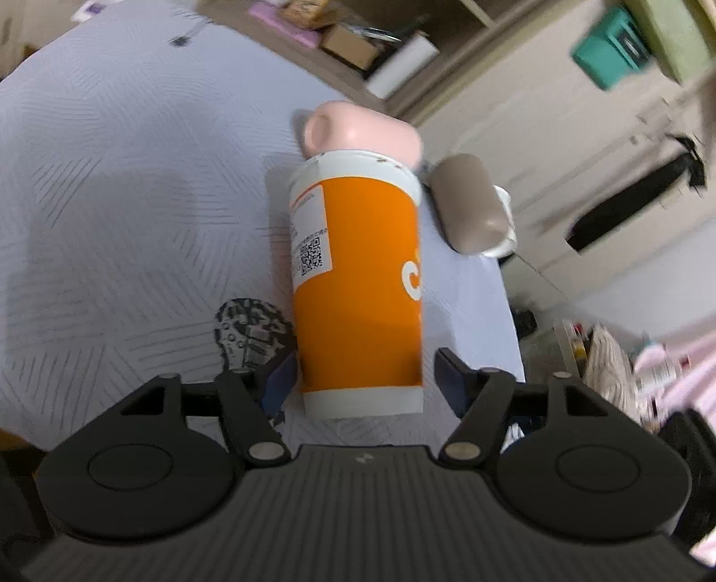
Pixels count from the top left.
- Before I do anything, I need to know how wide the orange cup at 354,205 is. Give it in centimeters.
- 5.9 centimetres
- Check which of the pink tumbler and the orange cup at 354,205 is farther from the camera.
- the pink tumbler
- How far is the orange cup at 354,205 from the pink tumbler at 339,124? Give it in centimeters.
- 12.2 centimetres
